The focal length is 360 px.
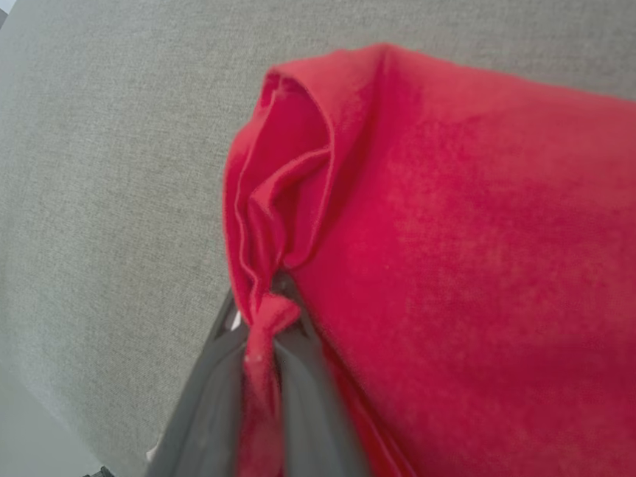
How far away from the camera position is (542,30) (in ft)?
0.421

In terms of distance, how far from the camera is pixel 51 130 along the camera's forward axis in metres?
0.246

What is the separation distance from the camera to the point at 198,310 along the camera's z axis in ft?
0.508

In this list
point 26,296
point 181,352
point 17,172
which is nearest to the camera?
point 181,352

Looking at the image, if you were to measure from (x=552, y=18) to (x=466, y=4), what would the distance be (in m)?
0.029

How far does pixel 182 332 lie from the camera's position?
0.157 metres

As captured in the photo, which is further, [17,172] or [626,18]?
[17,172]

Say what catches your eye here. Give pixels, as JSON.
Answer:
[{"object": "garment", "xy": [502, 274]}]

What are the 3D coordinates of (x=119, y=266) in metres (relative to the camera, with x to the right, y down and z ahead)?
(-0.107, 0.014, 0.183)

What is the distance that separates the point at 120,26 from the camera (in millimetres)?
242

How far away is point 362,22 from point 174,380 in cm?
17.5

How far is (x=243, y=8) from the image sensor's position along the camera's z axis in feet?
0.631

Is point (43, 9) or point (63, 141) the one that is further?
point (43, 9)

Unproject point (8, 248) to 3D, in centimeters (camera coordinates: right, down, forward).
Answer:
(-23.3, 0.6, 24.4)

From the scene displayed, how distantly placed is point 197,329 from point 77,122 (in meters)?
0.179

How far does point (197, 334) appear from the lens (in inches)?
6.01

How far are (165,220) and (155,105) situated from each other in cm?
7.1

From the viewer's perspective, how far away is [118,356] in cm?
17.4
